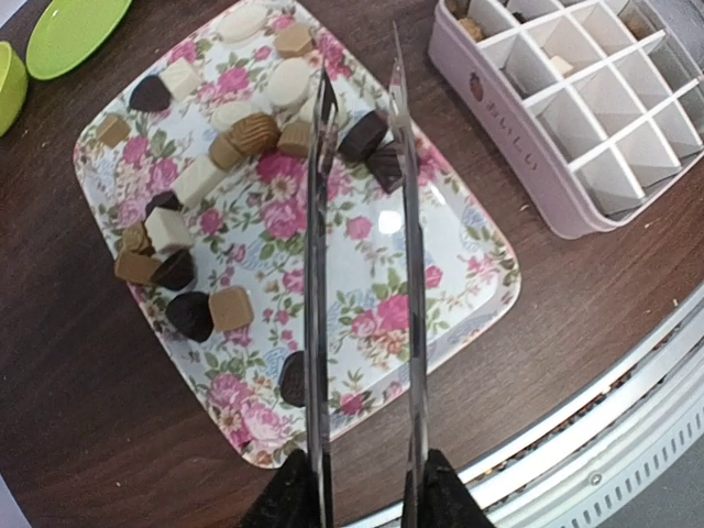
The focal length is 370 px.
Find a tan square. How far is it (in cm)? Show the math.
Location: (231, 307)
Endpoints: (224, 290), (236, 328)
Size in the image = √((236 − 224)² + (328 − 290)²) = 40 px
Real size ≈ 2.5 cm
Distance = focal length × real size / size in the image = 370 × 2.5 / 40 = 23.1 cm
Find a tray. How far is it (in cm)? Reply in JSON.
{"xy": [248, 228], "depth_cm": 23.0}
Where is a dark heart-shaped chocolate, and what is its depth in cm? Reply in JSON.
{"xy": [150, 96], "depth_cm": 22.2}
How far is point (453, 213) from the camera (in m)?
0.227
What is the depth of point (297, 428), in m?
0.226
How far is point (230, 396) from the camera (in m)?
0.229
